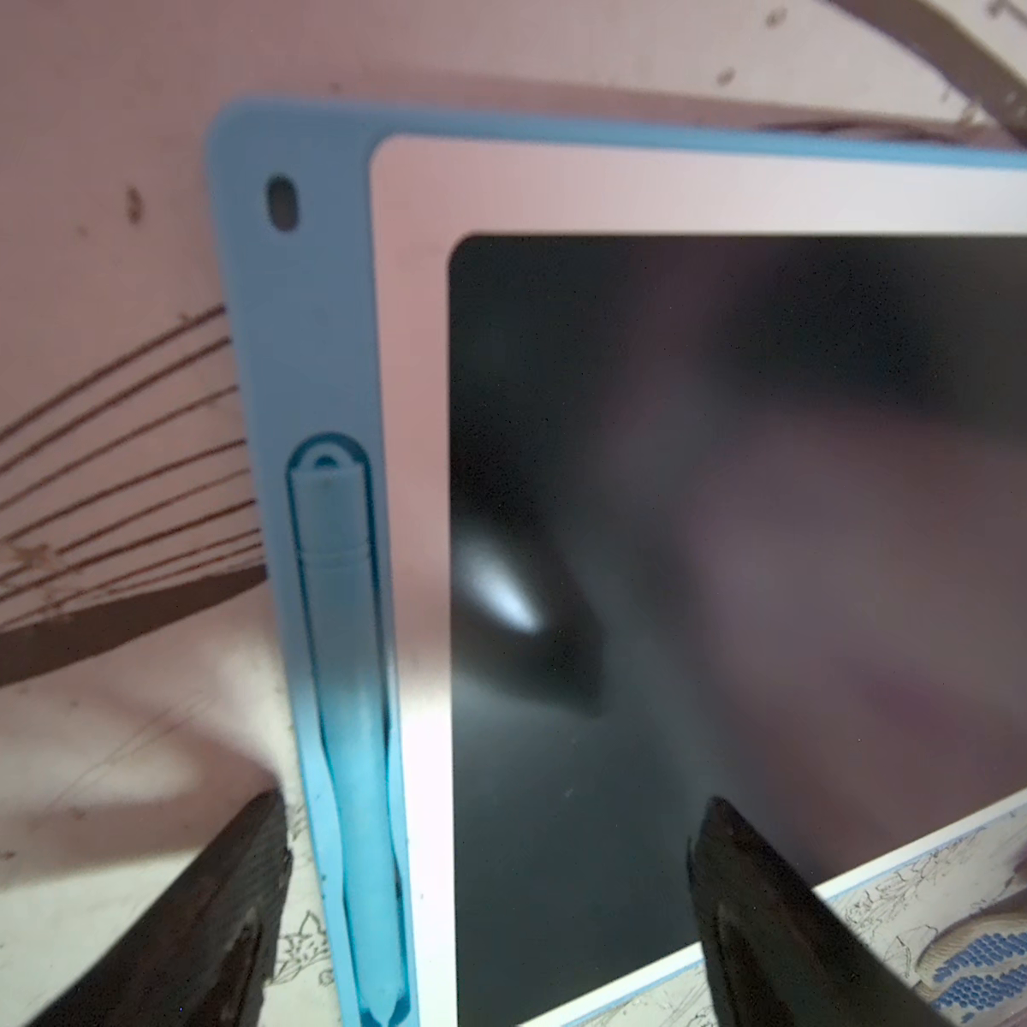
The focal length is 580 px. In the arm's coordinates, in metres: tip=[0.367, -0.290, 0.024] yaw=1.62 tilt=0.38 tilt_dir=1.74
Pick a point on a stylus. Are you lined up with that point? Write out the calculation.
Stylus: at (328, 472)
Going straight down, the gripper lands at: (481, 801)
Offset right in the picture ~ -0.018 m
Offset up in the picture ~ 0.060 m
Picture right, in the arm's axes = (cos(yaw), sin(yaw)) = (cos(1.62), sin(1.62)) = (-0.049, 0.999)
Picture up, in the arm's axes = (-sin(yaw), cos(yaw)) = (-0.999, -0.049)
Move = offset right * picture right + offset up * picture up = -0.018 * (-0.049, 0.999) + 0.060 * (-0.999, -0.049) = (-0.059, -0.021) m
Target = tip + move = (0.367, -0.290) + (-0.059, -0.021) = (0.308, -0.311) m
Distance to move = sqrt((-0.059)**2 + (-0.021)**2) = 0.063 m
Lined up (within 0.02 m)? 0.063 >= 0.02, so no
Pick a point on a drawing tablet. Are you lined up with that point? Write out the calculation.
Drawing tablet: at (768, 454)
Going straight down, the gripper lands at: (481, 801)
Offset right in the picture ~ 0.048 m
Offset up in the picture ~ 0.055 m
Picture right, in the arm's axes = (cos(yaw), sin(yaw)) = (cos(1.62), sin(1.62)) = (-0.049, 0.999)
Picture up, in the arm's axes = (-sin(yaw), cos(yaw)) = (-0.999, -0.049)
Move = offset right * picture right + offset up * picture up = 0.048 * (-0.049, 0.999) + 0.055 * (-0.999, -0.049) = (-0.057, 0.045) m
Target = tip + move = (0.367, -0.290) + (-0.057, 0.045) = (0.310, -0.245) m
Distance to move = sqrt((-0.057)**2 + 0.045**2) = 0.073 m
Lined up (within 0.02 m)? 0.073 >= 0.02, so no
